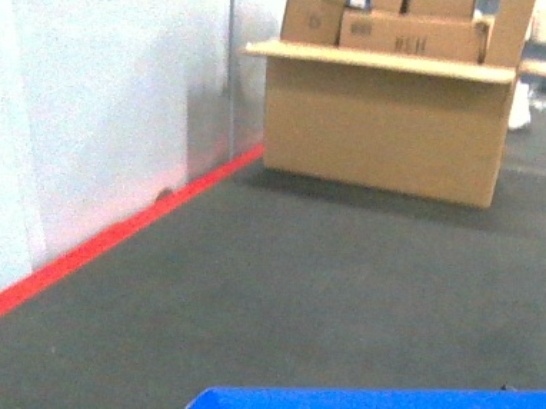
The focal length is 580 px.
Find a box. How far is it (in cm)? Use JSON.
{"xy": [310, 17], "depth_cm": 109.8}
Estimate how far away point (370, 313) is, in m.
0.703
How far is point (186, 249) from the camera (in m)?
0.828
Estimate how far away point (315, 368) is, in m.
0.595
